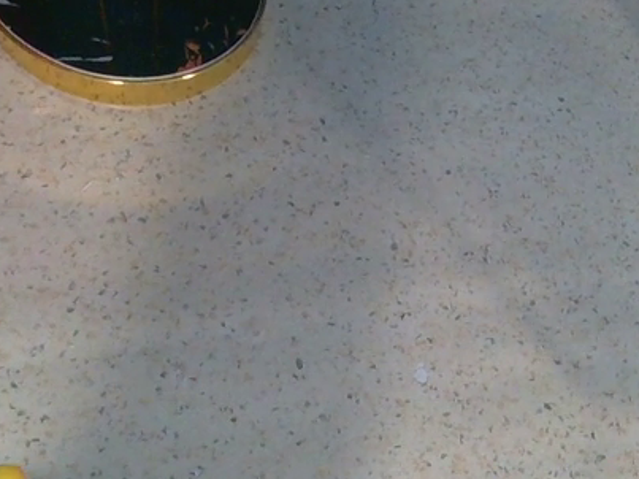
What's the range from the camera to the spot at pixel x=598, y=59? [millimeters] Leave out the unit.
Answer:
437
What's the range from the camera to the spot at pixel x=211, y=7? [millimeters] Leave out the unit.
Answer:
347
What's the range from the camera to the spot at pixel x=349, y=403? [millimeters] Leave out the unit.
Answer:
298
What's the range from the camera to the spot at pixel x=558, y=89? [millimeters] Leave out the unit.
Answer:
416
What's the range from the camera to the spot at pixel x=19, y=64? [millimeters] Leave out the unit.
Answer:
325
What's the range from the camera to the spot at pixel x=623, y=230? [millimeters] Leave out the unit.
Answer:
382
